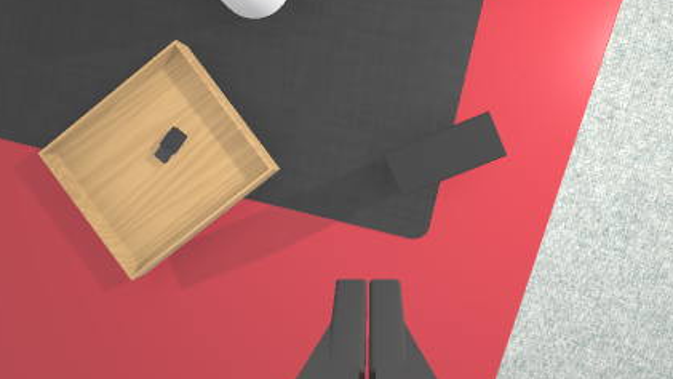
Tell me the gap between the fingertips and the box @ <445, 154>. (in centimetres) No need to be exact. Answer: It measures 12 cm.
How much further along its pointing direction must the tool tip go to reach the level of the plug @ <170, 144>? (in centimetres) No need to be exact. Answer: 20 cm in the pointing direction.
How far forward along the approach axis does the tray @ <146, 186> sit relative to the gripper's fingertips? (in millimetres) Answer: Close to 193 mm.
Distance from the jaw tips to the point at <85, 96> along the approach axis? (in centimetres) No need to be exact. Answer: Estimated 24 cm.
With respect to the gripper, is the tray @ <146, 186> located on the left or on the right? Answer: Pretty sure it's left.
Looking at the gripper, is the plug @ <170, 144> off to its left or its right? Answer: Confirmed: left.
